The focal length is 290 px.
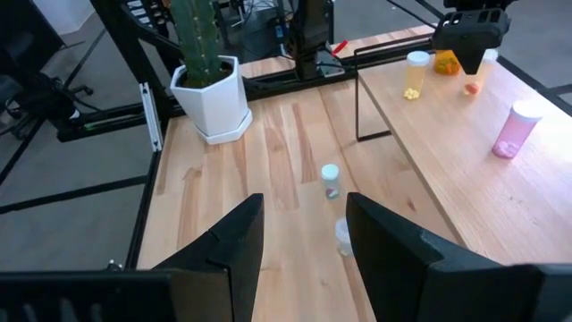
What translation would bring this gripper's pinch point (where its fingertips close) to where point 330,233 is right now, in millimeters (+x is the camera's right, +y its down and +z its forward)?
(58, 94, 337)

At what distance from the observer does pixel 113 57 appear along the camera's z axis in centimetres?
321.4

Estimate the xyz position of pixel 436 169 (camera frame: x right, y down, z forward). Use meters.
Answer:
(0.167, 0.010, 0.319)

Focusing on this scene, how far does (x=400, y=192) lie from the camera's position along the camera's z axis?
476mm

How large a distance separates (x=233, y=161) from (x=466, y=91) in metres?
0.410

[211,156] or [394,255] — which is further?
[211,156]

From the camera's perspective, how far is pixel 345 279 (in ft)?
1.304

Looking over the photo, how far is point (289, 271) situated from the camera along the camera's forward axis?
41.7cm

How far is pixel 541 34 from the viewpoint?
2.193 metres

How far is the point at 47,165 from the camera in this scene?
84.53 inches

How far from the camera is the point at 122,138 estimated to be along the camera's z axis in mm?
2231

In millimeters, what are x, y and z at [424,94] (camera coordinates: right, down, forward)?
(195, -92, 407)

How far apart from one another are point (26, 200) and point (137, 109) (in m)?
1.826

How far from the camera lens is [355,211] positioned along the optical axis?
104 millimetres

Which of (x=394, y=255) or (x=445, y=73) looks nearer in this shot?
(x=394, y=255)

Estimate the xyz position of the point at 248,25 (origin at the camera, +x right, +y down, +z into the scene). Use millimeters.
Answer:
(-327, -1212, 2615)

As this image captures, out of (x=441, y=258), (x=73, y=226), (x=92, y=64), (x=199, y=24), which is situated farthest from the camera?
(x=92, y=64)

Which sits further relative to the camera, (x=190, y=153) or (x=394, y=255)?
(x=190, y=153)

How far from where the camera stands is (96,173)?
1997 mm

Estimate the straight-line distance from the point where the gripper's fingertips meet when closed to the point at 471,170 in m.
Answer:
0.278

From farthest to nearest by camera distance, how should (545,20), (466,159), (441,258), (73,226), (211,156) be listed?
(545,20), (73,226), (211,156), (466,159), (441,258)

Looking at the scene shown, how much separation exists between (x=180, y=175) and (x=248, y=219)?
54.1 cm

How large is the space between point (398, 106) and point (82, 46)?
173.34 inches

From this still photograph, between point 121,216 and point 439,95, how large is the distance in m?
1.800

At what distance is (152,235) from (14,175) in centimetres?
238.4

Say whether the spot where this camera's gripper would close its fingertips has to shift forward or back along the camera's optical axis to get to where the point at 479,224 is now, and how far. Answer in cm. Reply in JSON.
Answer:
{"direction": "forward", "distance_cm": 16.1}

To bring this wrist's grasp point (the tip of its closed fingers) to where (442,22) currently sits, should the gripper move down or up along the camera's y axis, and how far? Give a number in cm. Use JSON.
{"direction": "up", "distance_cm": 15.4}
